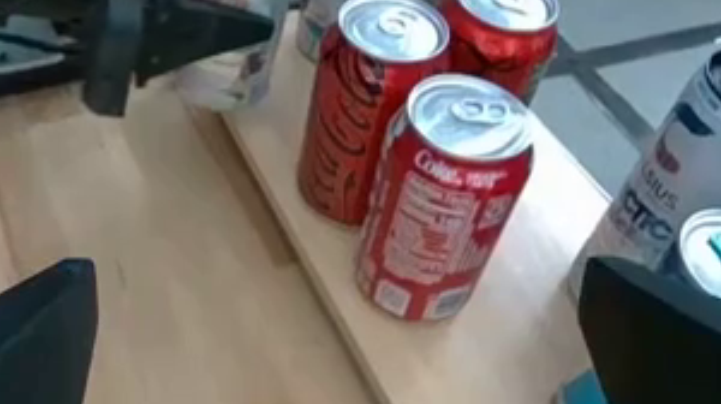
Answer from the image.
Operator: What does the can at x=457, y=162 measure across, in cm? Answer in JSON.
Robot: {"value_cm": 6.0}
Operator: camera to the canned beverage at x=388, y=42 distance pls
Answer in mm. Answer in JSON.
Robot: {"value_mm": 370}
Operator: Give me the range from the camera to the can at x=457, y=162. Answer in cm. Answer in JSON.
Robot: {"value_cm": 32.4}
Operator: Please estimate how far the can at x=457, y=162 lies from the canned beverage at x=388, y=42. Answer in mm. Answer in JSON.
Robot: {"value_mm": 76}
